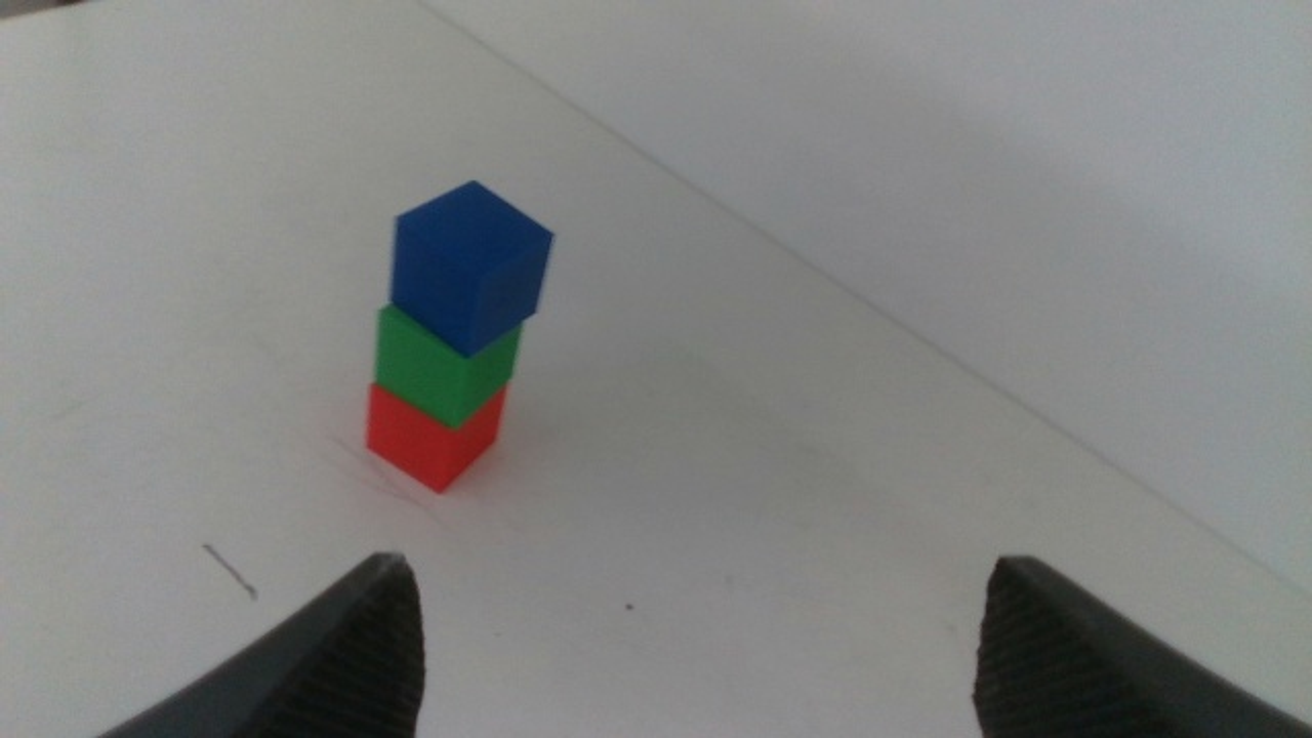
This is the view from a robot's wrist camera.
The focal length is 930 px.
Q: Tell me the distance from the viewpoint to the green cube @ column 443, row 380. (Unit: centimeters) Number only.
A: 43.9
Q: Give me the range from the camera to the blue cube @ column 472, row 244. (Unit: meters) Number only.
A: 0.402
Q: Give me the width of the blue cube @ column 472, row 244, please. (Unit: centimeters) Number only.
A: 7.5
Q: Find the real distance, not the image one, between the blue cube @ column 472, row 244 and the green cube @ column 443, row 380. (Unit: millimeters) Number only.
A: 73
